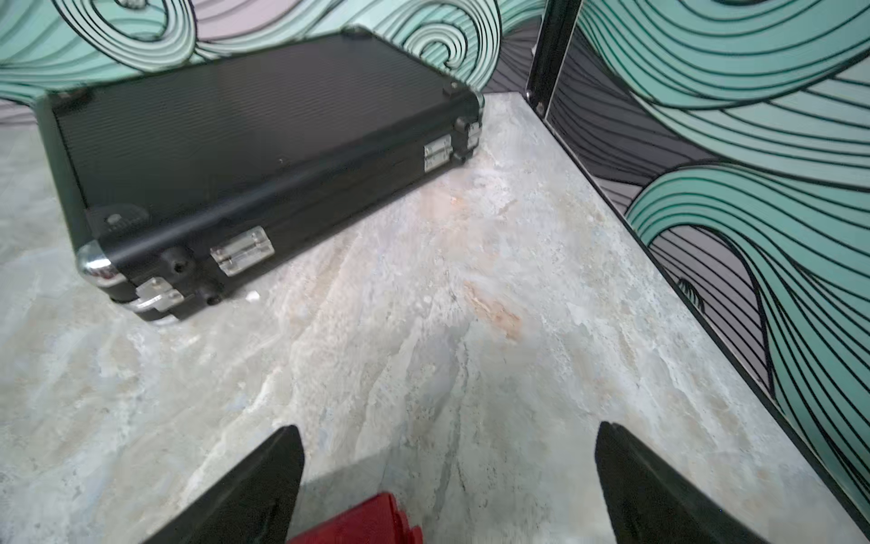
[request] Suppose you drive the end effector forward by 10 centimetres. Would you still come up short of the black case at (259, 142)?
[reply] Yep.
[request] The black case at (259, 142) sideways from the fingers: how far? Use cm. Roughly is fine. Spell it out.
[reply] Left: fourteen centimetres.
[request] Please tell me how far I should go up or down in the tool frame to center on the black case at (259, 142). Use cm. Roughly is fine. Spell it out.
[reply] Up: seven centimetres.
